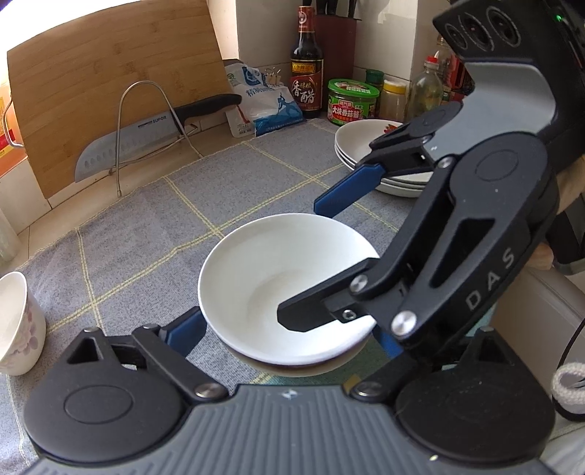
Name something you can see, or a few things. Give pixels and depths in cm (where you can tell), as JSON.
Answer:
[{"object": "plain white bowl", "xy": [263, 278], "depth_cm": 18.3}, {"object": "grey checked mat", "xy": [154, 219], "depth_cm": 30.3}, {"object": "salt bag", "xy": [263, 102], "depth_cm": 44.9}, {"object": "flowered bowl", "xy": [15, 322]}]

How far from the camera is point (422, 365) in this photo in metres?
0.070

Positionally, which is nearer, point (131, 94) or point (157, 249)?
point (157, 249)

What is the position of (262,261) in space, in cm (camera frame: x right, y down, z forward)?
(-1.8, 1.1, 18.6)

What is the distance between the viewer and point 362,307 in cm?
8.6

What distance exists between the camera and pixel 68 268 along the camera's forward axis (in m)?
0.247

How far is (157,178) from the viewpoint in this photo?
0.373 meters

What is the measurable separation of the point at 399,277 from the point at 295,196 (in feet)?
0.872

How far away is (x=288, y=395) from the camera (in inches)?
2.28

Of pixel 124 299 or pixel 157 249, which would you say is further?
pixel 157 249

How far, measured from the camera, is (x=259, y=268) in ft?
0.603

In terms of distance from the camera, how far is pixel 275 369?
0.389 feet

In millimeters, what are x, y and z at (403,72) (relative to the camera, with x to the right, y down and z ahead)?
(247, -373, 464)

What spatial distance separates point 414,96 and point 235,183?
1.281ft

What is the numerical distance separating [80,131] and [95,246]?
16.9 centimetres

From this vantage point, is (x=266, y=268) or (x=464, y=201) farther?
(x=266, y=268)

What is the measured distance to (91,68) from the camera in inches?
9.80

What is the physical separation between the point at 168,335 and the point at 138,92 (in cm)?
38.2
